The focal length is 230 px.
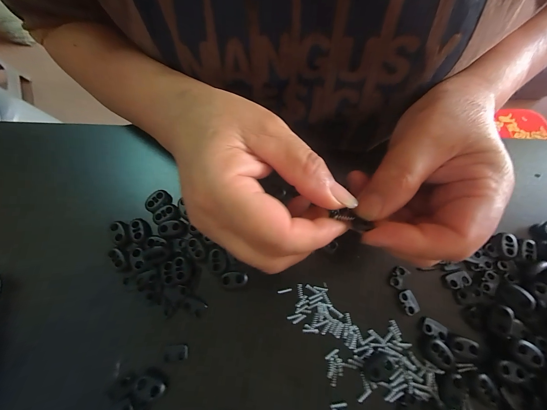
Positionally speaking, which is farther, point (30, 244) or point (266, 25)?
point (30, 244)

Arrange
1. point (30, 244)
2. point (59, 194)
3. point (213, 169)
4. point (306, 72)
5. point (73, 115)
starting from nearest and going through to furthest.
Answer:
point (213, 169), point (306, 72), point (30, 244), point (59, 194), point (73, 115)

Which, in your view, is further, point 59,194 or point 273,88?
point 59,194

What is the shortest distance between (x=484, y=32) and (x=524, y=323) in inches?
7.90

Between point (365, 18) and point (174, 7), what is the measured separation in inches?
4.34

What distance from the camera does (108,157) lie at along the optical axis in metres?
0.406

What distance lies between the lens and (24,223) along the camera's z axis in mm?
286

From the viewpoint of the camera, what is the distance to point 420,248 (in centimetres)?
10.8

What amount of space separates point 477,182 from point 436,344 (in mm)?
128

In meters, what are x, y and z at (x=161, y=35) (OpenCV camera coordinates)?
(-0.071, -0.107, 0.146)

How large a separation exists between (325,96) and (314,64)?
0.91 inches

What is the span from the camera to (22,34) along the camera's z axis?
3.591 feet

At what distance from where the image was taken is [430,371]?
16.7 centimetres

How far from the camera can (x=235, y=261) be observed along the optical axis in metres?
0.194

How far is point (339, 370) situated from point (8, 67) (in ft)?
5.466

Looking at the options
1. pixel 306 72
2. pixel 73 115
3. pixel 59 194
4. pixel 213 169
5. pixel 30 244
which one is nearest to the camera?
pixel 213 169

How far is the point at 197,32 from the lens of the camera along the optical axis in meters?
0.142

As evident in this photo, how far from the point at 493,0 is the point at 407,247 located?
0.147 m

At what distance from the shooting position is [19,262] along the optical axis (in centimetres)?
27.8

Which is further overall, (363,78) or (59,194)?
(59,194)

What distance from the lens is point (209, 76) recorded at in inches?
6.23

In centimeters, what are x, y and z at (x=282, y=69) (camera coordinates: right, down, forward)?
(0.7, -9.6, 16.5)

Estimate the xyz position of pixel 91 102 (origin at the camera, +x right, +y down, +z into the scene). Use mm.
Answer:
(-1095, -614, 1394)
